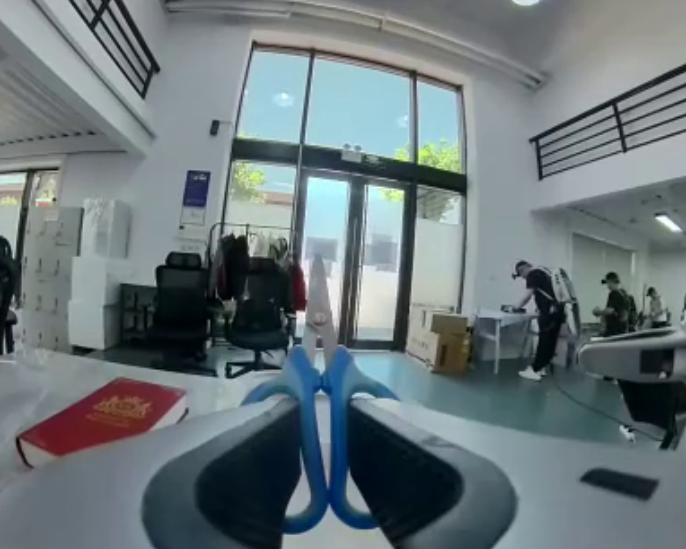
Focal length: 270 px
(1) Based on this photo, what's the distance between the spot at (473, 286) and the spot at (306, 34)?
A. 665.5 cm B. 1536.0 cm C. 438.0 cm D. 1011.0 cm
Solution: C. 438.0 cm
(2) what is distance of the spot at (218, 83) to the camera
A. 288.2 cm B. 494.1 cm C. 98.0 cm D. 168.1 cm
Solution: A. 288.2 cm
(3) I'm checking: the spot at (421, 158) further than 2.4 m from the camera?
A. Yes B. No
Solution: A. Yes
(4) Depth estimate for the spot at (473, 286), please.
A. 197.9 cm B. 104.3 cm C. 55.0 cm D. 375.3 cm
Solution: D. 375.3 cm
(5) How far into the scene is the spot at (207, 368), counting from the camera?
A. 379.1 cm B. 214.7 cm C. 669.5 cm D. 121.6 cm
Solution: B. 214.7 cm
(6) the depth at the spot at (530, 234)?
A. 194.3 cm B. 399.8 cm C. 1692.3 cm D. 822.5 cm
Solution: B. 399.8 cm
